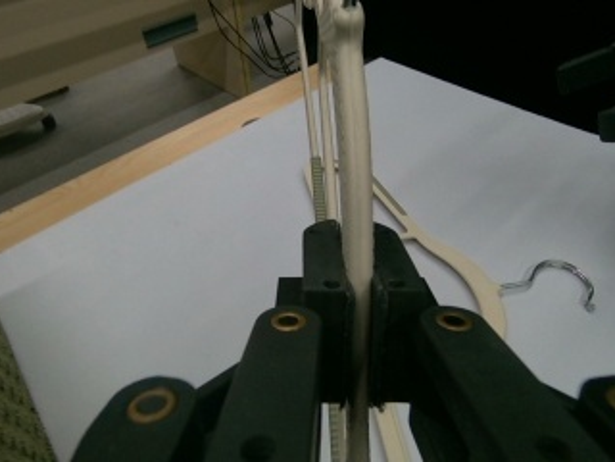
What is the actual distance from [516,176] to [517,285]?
156 mm

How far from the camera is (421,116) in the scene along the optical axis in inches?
21.89

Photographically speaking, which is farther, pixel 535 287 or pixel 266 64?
pixel 266 64

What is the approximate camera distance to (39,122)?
1.78 meters

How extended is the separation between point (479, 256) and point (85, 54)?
4.621 feet

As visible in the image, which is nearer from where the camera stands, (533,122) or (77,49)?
(533,122)

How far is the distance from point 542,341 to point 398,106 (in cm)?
36.5

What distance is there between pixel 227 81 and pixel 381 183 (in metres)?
1.57

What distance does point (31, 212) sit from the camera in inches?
19.18

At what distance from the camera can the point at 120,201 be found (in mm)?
465

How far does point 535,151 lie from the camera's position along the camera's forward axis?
1.612 ft

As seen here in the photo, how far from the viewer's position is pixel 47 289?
382 millimetres

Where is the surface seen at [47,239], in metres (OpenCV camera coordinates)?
(-0.272, 0.009, 0.429)

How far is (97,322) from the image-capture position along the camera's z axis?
1.165ft

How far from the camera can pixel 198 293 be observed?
371mm

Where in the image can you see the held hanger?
(354, 145)

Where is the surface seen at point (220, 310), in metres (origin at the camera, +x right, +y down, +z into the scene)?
(-0.075, 0.068, 0.357)

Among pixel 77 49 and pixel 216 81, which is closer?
pixel 77 49
